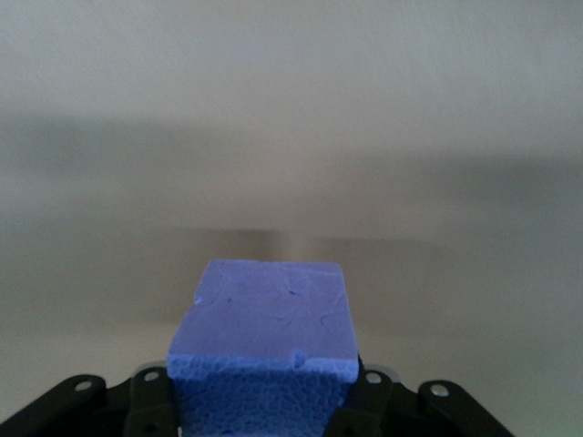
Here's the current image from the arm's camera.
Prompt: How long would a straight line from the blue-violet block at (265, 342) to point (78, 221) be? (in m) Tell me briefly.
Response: About 0.177 m apart.

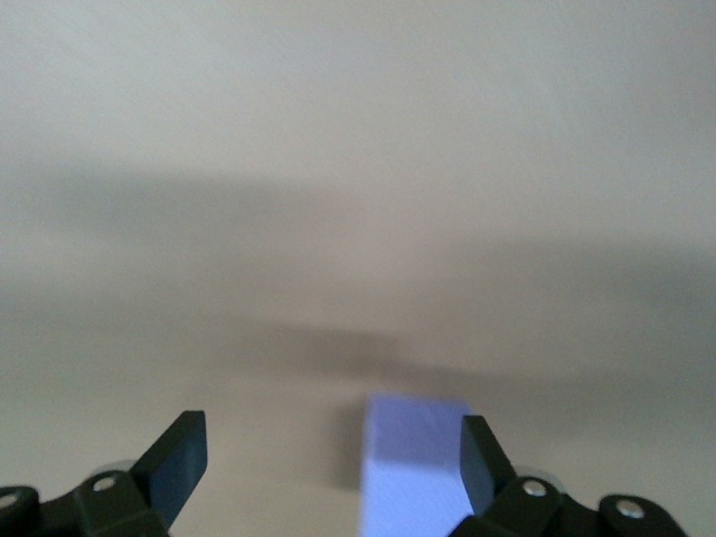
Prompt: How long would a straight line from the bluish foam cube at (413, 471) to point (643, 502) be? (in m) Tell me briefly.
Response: About 0.112 m apart.

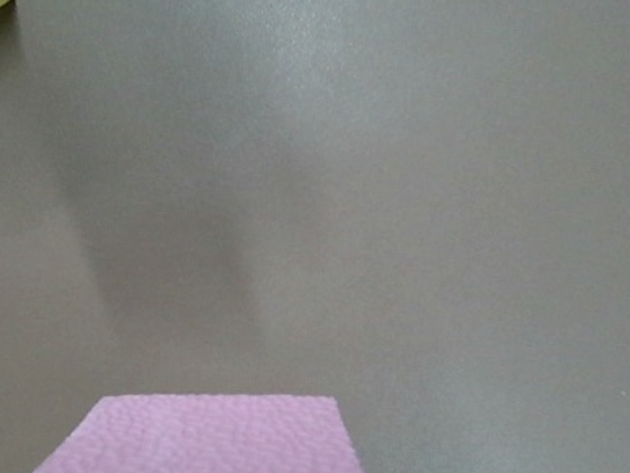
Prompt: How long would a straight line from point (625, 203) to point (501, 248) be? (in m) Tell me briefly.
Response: About 0.053 m apart.

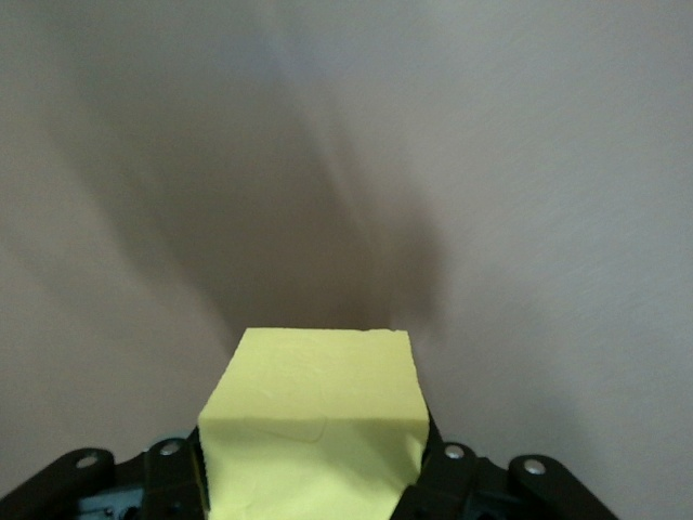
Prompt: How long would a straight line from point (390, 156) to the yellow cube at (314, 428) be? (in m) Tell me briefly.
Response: About 0.105 m apart.

